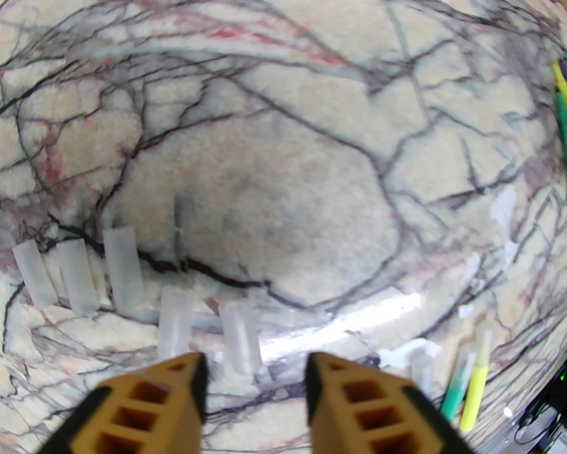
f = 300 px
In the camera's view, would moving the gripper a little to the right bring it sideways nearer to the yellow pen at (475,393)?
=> yes
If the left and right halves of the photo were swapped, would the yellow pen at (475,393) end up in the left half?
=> yes
